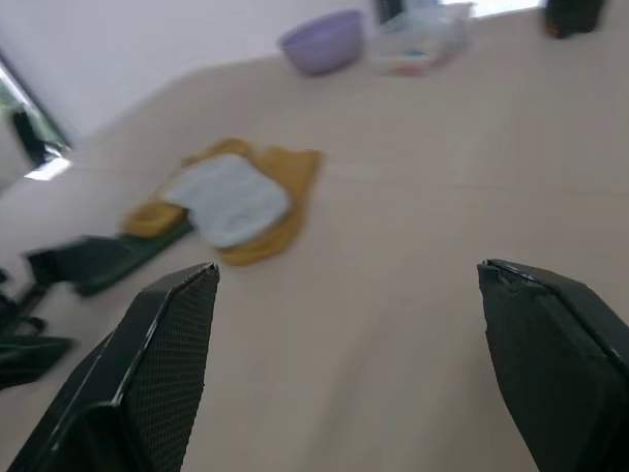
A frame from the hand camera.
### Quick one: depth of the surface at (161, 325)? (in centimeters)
Roughly 6.7 centimeters.

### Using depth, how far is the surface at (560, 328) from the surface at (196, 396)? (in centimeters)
They're about 6.8 centimeters apart.

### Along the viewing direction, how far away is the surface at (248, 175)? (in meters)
Maybe 0.383 meters.

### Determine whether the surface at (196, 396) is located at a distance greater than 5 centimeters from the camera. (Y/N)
Y

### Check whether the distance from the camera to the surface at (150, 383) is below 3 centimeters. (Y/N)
N

